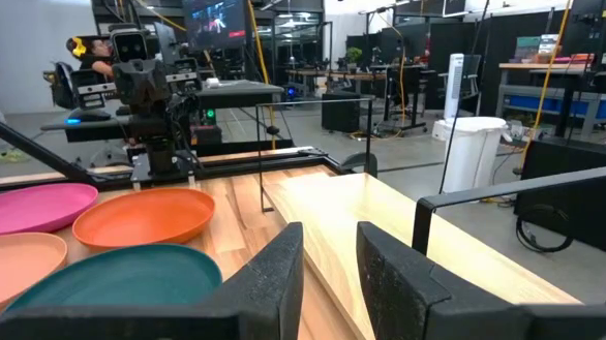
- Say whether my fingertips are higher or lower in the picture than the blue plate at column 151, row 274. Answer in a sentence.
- In the picture, the fingertips appear higher than the blue plate at column 151, row 274.
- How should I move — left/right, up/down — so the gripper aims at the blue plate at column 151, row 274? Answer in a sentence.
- Lining the jaws up with the blue plate at column 151, row 274 requires a translation of 188 mm left and 188 mm down.
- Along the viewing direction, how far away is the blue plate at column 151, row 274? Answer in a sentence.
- The range from the camera to the blue plate at column 151, row 274 is 390 mm.
